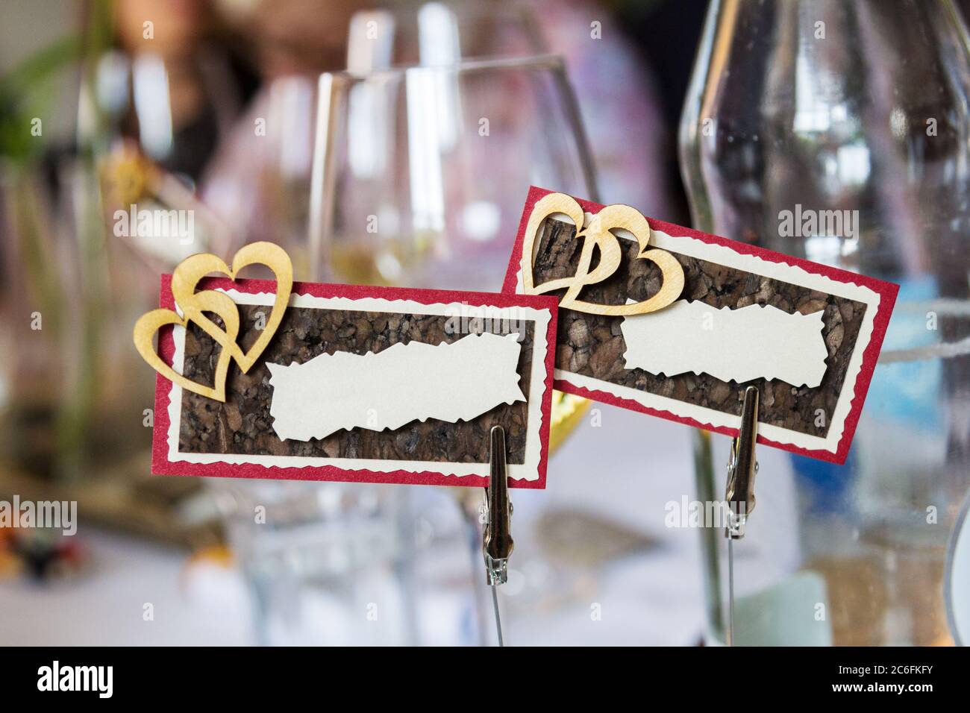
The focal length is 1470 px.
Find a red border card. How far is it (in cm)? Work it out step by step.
Position in the image: (335, 470)
Opposite edges: (157, 406), (550, 374)
Apparent size = √((550 − 157)² + (406 − 374)²) = 394 px
Physical size ≈ 8.5 cm
Distance from the camera = focal length × physical size / apparent size = 1470 × 8.5 / 394 = 31.7 cm
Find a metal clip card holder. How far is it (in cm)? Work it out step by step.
Position in the image: (740, 487)
Opposite edges: (728, 644), (750, 386)
Apparent size = √((750 − 728)² + (644 − 386)²) = 259 px
Physical size ≈ 5.6 cm
Distance from the camera = focal length × physical size / apparent size = 1470 × 5.6 / 259 = 31.8 cm
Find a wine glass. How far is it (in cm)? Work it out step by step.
Position in the image: (440, 186)
Opposite edges: (440, 68), (479, 641)
Apparent size = √((479 − 440)² + (641 − 68)²) = 574 px
Physical size ≈ 18.3 cm
Distance from the camera = focal length × physical size / apparent size = 1470 × 18.3 / 574 = 46.9 cm
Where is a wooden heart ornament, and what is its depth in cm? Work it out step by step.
Position in the image: (607, 255)
Opposite edges: (526, 230), (683, 286)
Apparent size = √((683 − 526)² + (286 − 230)²) = 167 px
Physical size ≈ 3.6 cm
Distance from the camera = focal length × physical size / apparent size = 1470 × 3.6 / 167 = 31.7 cm
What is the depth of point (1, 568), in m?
0.618
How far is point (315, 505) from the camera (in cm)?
57.4
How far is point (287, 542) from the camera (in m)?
0.560
